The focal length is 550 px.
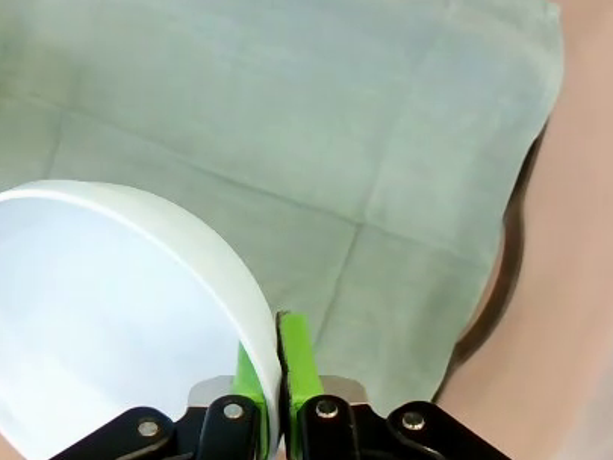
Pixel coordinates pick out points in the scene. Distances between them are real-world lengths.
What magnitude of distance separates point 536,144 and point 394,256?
0.115 m

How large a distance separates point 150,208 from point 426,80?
254 millimetres

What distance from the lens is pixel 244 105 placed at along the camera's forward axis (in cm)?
34.4

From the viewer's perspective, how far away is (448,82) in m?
0.326

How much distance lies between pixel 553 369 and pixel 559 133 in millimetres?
163

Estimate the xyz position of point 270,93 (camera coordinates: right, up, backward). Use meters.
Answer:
(-0.023, 0.087, -0.342)

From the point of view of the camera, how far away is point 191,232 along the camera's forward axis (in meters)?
0.118

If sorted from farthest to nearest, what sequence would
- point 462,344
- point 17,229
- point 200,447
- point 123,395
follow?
1. point 462,344
2. point 123,395
3. point 17,229
4. point 200,447

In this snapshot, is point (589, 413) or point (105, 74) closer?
point (105, 74)

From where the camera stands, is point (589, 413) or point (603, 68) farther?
point (589, 413)

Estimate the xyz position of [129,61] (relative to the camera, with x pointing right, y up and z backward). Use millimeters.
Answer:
(-118, 113, -344)

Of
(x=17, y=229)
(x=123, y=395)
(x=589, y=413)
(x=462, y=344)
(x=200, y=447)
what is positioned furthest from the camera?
(x=589, y=413)

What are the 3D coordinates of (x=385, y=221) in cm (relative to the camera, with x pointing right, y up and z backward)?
(5.0, 0.5, -34.4)

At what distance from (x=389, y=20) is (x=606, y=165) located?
0.178 metres

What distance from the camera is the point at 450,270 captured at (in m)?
0.343

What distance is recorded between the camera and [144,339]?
156 mm

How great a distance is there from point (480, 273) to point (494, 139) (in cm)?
8.5

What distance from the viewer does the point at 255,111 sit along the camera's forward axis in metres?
0.344

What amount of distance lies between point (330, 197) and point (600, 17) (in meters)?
0.230

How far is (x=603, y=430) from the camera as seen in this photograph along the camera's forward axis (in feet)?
4.106

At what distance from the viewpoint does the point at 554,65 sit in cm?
31.0

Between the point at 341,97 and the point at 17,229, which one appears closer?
the point at 17,229

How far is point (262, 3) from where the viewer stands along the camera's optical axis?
13.02 inches
